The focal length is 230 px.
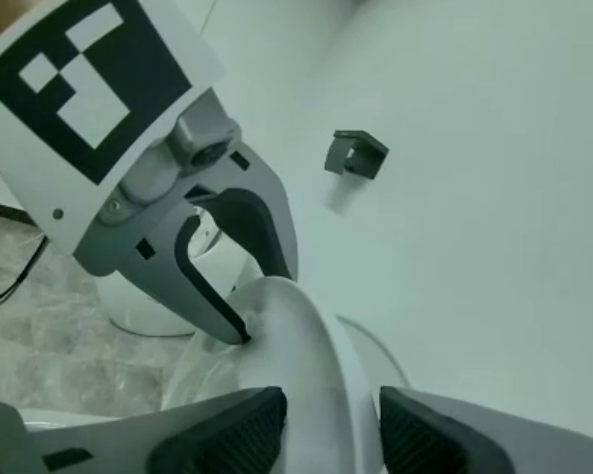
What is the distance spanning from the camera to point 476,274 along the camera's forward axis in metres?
0.33

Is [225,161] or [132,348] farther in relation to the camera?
[132,348]

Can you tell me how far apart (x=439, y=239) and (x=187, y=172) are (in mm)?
463

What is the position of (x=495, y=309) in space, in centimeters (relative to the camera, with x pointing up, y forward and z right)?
(-10.8, 28.1, 32.4)

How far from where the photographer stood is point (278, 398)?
84mm

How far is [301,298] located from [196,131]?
0.09 metres

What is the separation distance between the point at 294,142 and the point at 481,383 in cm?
136.2

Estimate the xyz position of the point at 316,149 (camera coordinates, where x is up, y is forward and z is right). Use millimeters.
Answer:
(404, 1054, 84)

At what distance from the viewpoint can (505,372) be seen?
0.23m

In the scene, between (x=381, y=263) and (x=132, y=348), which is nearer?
(x=381, y=263)

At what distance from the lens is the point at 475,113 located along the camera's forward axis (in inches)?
16.20

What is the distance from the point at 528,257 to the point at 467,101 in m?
0.40

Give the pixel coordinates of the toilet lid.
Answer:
(301, 345)

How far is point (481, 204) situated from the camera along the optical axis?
14.09 inches

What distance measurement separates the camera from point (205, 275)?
968 mm

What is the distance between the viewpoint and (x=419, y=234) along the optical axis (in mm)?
465

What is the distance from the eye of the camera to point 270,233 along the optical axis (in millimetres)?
158

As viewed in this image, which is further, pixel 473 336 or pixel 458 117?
pixel 458 117
